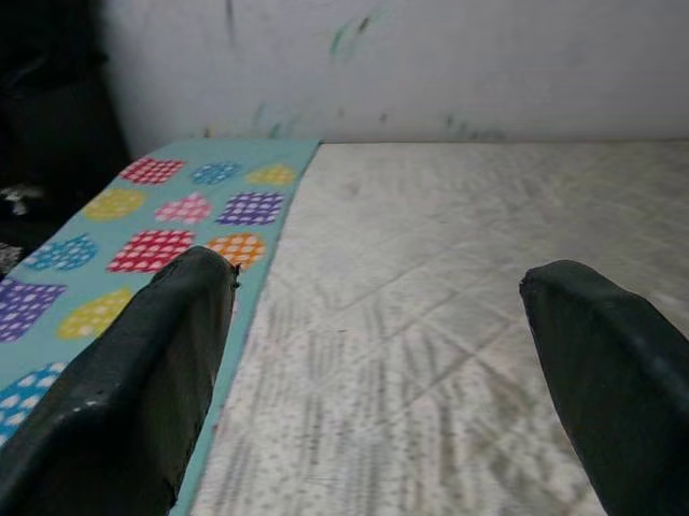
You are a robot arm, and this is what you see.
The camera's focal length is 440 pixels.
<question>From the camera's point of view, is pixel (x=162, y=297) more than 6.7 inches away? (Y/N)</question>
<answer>N</answer>
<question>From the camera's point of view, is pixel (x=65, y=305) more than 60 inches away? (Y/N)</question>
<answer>N</answer>
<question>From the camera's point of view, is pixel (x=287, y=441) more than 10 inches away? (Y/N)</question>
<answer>Y</answer>
